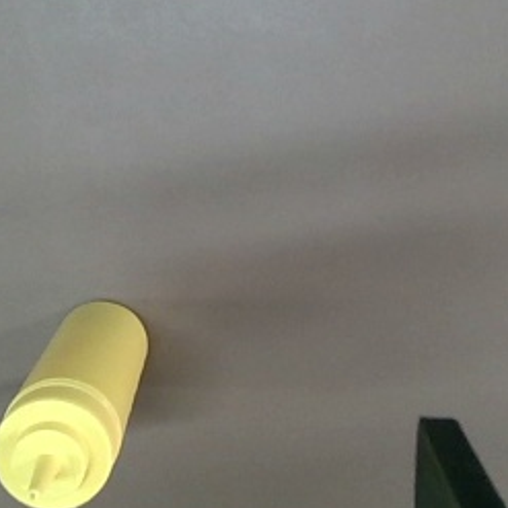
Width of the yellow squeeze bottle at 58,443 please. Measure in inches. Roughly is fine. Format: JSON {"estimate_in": 2}
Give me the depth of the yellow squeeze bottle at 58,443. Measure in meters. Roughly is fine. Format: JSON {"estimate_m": 0.40}
